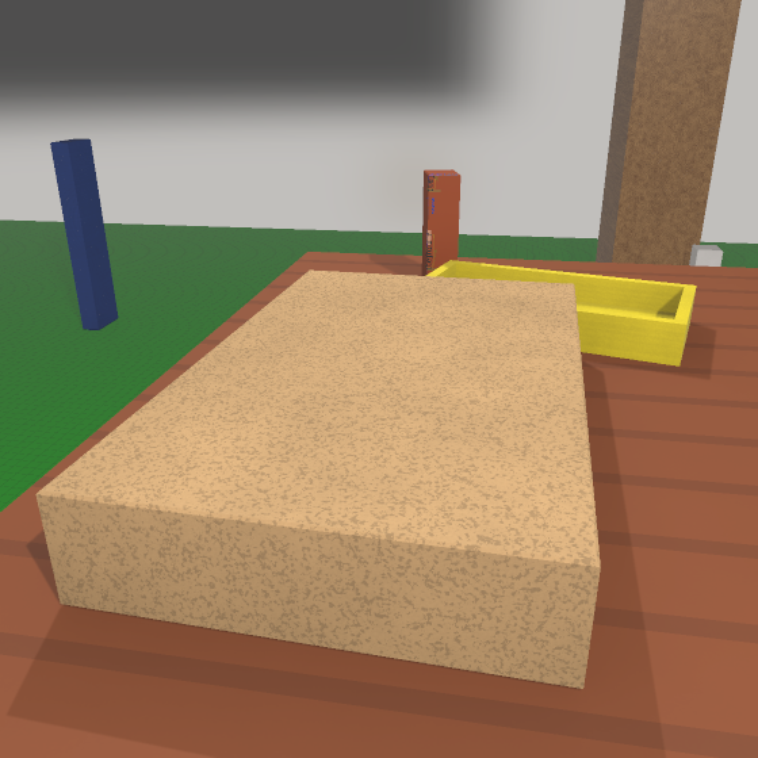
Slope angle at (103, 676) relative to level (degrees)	0
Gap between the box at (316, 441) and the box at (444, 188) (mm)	103
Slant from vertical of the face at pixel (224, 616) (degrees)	0
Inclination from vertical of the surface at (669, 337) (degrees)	0
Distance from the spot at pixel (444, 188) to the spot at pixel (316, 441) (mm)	294
